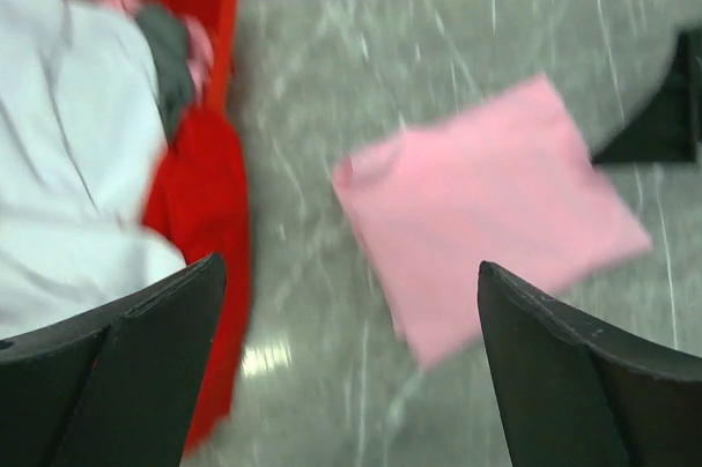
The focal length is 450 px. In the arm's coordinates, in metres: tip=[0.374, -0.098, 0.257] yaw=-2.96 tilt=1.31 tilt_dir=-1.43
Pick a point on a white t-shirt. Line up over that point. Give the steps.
White t-shirt: at (59, 143)
Going straight down, the gripper lands at: (315, 358)
Error right in the image ≈ -0.193 m
Error up in the image ≈ 0.127 m
Image right, in the arm's axes = (cos(yaw), sin(yaw)) = (cos(-2.96), sin(-2.96)) = (-0.984, -0.181)
Image up, in the arm's axes = (-sin(yaw), cos(yaw)) = (0.181, -0.984)
Move = error right × image right + error up × image up = -0.193 × (-0.984, -0.181) + 0.127 × (0.181, -0.984) = (0.213, -0.090) m
New position = tip + move = (0.374, -0.098) + (0.213, -0.090) = (0.587, -0.188) m
Distance to move = √(0.213² + (-0.090)²) = 0.231 m
Lined up already (within 0.02 m)? 0.231 ≥ 0.02, so no
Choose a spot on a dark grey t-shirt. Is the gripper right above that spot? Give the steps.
Dark grey t-shirt: at (171, 62)
Going straight down, the gripper lands at: (315, 358)
Error right in the image ≈ -0.134 m
Error up in the image ≈ 0.213 m
Image right, in the arm's axes = (cos(yaw), sin(yaw)) = (cos(-2.96), sin(-2.96)) = (-0.984, -0.181)
Image up, in the arm's axes = (-sin(yaw), cos(yaw)) = (0.181, -0.984)
Move = error right × image right + error up × image up = -0.134 × (-0.984, -0.181) + 0.213 × (0.181, -0.984) = (0.170, -0.185) m
New position = tip + move = (0.374, -0.098) + (0.170, -0.185) = (0.544, -0.283) m
Distance to move = √(0.170² + (-0.185)²) = 0.251 m
Lined up (within 0.02 m)? 0.251 ≥ 0.02, so no
